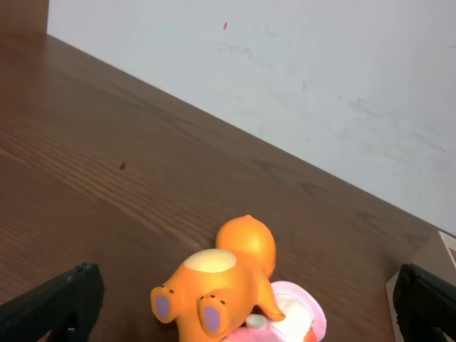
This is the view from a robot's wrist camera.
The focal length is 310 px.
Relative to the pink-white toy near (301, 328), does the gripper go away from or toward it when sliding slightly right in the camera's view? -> Toward
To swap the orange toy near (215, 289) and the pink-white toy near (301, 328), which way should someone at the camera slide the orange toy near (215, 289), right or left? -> Right
